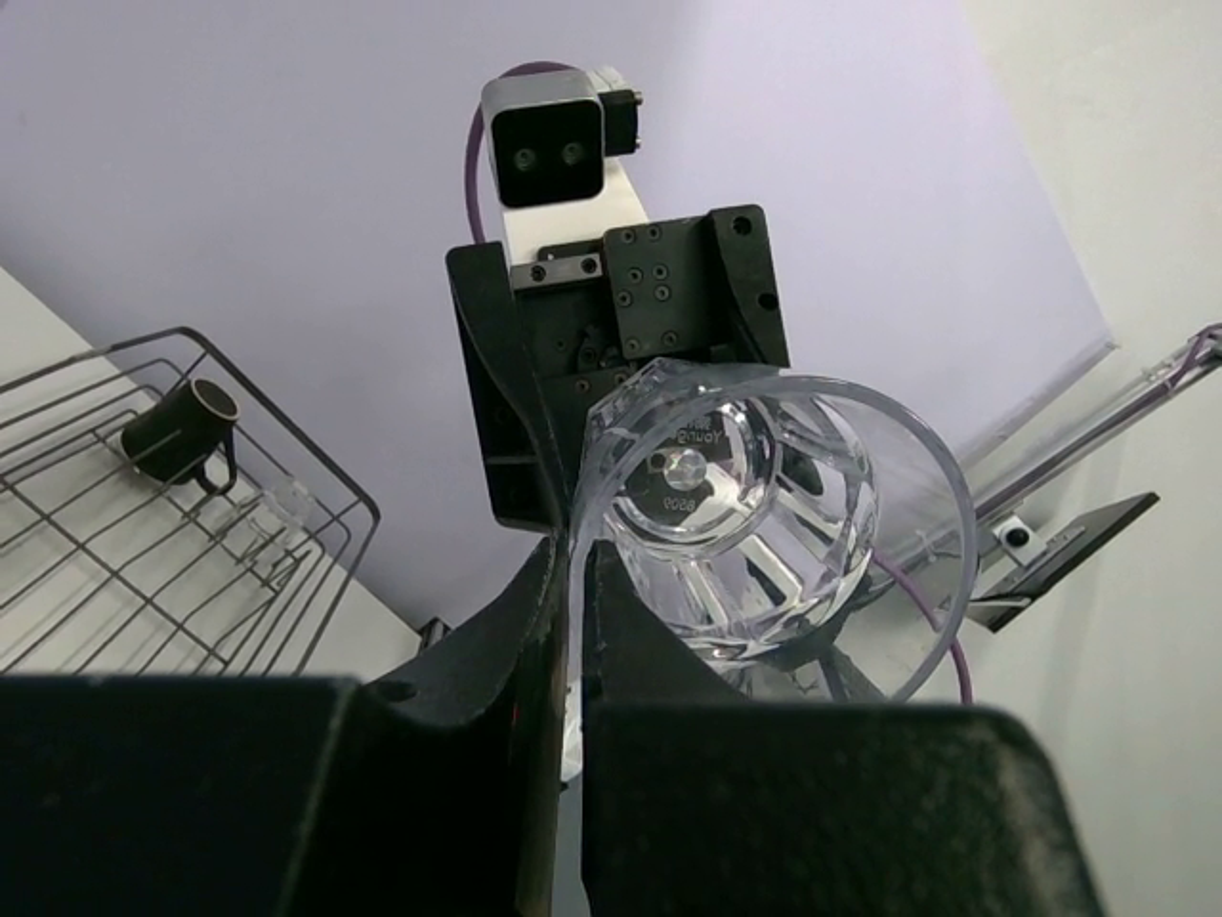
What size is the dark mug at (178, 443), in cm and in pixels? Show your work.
Actual size ~ 8.4 cm
Edges: (177, 481), (180, 385)
Apparent size = sqrt((180 - 177)**2 + (481 - 385)**2) = 96 px
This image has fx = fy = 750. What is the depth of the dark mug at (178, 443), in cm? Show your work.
Distance = focal length * actual size / apparent size = 750 * 8.4 / 96 = 65.6 cm
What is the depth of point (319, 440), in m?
0.83
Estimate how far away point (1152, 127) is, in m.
0.81
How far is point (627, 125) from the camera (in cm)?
28.0
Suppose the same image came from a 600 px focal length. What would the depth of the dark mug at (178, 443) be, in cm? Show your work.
Distance = focal length * actual size / apparent size = 600 * 8.4 / 96 = 52.5 cm
